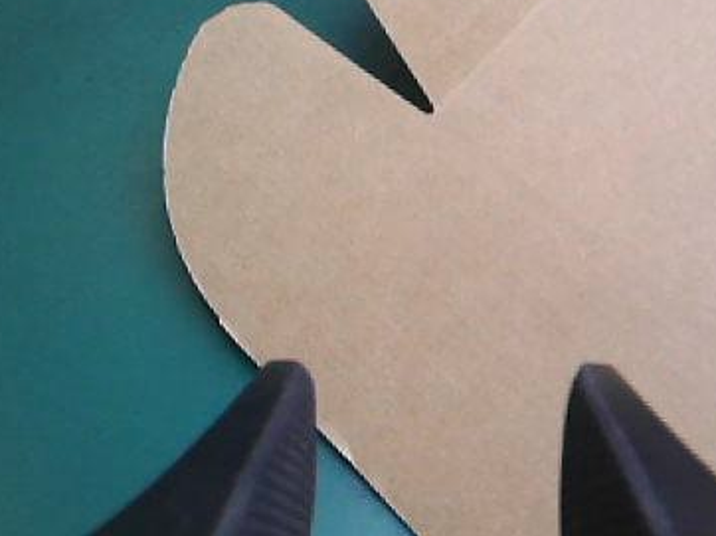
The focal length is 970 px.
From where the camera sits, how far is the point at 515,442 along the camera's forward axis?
0.291 meters

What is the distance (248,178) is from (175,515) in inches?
10.68

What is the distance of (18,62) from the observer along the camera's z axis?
0.396 metres

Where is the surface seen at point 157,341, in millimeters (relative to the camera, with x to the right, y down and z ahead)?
(-64, 23, 324)

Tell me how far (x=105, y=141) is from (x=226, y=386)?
4.51 inches

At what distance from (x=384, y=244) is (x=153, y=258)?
80mm

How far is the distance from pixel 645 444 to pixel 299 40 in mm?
307

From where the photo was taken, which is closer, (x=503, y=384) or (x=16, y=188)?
(x=503, y=384)

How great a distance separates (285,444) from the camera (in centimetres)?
10.3

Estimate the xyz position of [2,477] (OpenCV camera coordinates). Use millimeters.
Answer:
(-102, 60, 301)

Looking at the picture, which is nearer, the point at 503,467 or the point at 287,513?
the point at 287,513

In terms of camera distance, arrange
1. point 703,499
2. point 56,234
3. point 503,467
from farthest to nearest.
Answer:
point 56,234
point 503,467
point 703,499

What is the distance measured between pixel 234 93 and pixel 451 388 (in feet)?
0.482

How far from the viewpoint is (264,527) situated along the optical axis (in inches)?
3.75

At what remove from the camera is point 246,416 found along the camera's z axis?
10.5 cm

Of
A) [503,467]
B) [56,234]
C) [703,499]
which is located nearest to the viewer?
[703,499]

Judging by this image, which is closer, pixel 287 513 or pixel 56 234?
pixel 287 513

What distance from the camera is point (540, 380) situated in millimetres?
298

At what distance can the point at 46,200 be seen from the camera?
0.356 metres

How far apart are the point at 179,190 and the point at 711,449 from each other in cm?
19.8

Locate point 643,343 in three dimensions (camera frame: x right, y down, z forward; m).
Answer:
(0.087, 0.023, 0.295)

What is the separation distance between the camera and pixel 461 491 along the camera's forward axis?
0.939 ft

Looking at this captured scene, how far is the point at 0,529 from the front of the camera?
29.4 cm
